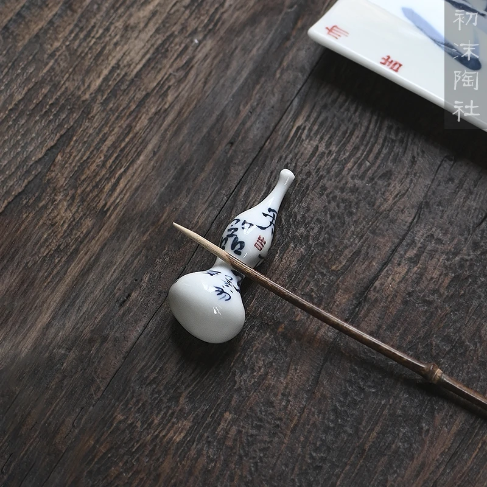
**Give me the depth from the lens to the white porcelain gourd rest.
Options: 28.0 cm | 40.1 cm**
28.0 cm

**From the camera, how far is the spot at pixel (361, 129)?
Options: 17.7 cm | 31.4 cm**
31.4 cm

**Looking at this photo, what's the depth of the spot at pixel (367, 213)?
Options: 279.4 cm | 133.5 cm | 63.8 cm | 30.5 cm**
30.5 cm

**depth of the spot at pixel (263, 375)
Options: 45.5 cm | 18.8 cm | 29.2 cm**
29.2 cm

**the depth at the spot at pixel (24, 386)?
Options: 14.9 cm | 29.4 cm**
29.4 cm

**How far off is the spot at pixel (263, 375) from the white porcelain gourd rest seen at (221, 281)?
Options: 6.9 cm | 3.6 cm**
3.6 cm

